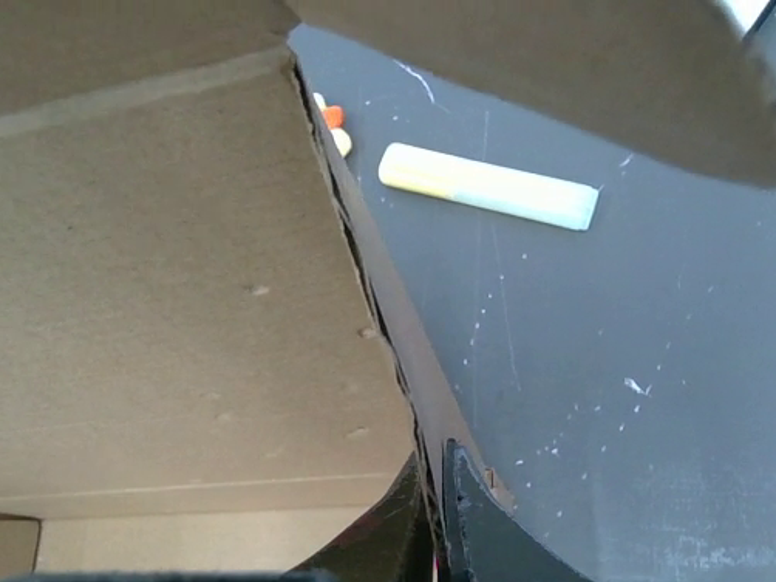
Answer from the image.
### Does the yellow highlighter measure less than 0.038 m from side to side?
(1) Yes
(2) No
1

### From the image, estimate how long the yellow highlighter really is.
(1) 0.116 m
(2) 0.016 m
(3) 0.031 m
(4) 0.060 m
1

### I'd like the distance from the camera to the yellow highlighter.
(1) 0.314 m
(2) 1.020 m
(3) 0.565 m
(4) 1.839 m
1

